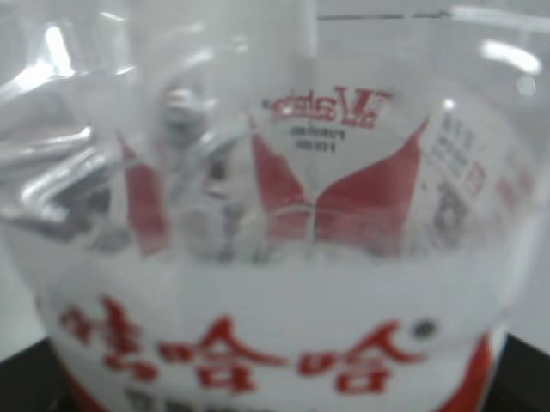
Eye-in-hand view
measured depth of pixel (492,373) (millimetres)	64
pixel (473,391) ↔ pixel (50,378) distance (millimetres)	62
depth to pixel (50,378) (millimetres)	63
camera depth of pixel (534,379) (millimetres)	62
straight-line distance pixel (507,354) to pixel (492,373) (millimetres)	8
